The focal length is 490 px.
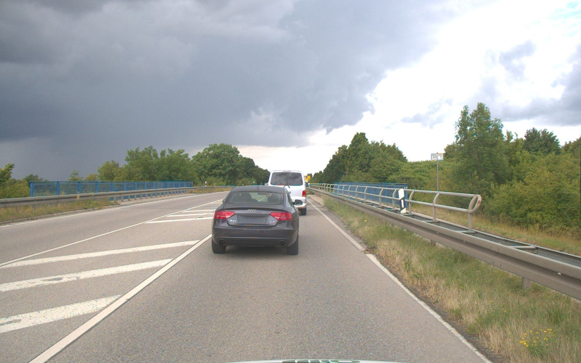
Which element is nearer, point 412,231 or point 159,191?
point 412,231

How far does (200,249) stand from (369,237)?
404 cm

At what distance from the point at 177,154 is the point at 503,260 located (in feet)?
179

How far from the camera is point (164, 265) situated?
8.83 meters

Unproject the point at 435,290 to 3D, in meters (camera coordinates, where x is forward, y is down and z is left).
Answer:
(6.55, 1.44, -1.89)

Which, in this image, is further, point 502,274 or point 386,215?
point 386,215

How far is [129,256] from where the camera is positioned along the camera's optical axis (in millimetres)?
9677

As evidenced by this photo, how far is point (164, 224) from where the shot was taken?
54.7 feet

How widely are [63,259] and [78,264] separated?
66 cm

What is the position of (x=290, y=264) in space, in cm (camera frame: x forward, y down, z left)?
(905, 151, 8)

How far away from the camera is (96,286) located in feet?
23.2

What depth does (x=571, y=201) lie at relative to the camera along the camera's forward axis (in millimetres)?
16067

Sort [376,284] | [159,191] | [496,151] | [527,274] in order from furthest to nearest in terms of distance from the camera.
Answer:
[159,191], [496,151], [376,284], [527,274]

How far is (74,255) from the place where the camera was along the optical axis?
9.70 metres

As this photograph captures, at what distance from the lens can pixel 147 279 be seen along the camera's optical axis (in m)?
7.57

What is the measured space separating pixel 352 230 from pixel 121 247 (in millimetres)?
7021

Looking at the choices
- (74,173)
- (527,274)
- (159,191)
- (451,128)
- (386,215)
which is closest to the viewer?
(527,274)

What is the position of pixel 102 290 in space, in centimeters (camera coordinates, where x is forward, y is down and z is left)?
(674, 147, 265)

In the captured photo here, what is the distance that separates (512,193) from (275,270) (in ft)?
39.3

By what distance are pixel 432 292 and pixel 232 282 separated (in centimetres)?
291

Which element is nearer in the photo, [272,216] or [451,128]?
[272,216]

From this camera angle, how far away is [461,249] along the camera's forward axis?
7.68m

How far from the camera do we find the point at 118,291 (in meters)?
6.75
